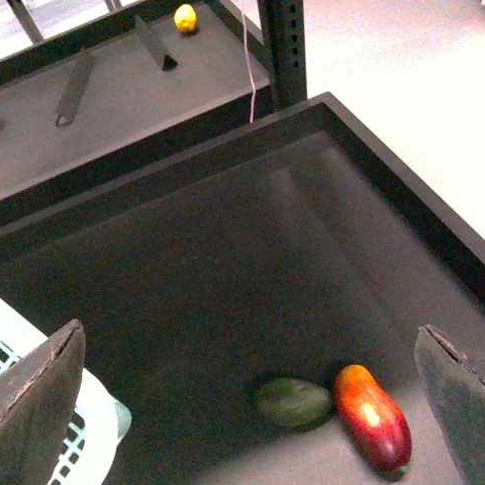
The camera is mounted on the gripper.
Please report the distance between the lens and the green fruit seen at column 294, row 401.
roughly 49.7 centimeters
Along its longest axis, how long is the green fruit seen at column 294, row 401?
roughly 10.1 centimeters
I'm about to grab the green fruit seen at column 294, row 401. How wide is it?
roughly 6.0 centimeters
